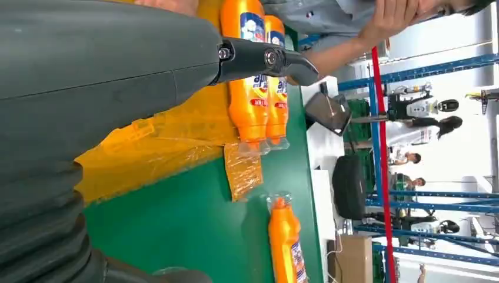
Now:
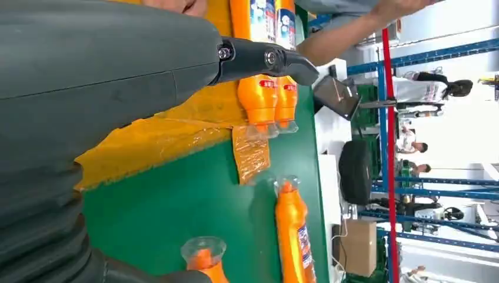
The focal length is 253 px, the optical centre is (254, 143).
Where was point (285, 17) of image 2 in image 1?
[274, 38]
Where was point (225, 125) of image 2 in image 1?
[217, 143]
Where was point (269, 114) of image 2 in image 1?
[261, 131]
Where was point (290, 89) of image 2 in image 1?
[281, 107]
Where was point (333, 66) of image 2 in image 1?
[324, 83]
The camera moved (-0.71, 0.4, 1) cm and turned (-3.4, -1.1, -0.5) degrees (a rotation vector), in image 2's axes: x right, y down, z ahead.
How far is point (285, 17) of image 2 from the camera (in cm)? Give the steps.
Same point in image 1: (274, 38)
Lens distortion: small
Corrected for the turn = (274, 38) rotated by (3.4, 1.1, 0.5) degrees = (281, 20)
Disparity in x = 281 - 285 = -4 px, too small to triangulate
Depth by eye: about 53.2 cm
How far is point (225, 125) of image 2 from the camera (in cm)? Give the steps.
Same point in image 1: (217, 143)
Lens distortion: small
Corrected for the turn = (217, 143) rotated by (3.4, 1.1, 0.5) degrees = (222, 128)
Disparity in x = 222 - 225 = -3 px, too small to triangulate
Depth by eye: about 45.6 cm
